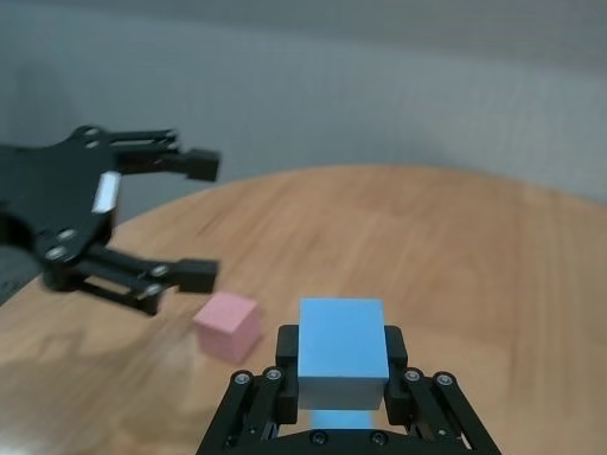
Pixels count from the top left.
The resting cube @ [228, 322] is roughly 42 mm across.
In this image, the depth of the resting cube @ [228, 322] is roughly 290 mm.
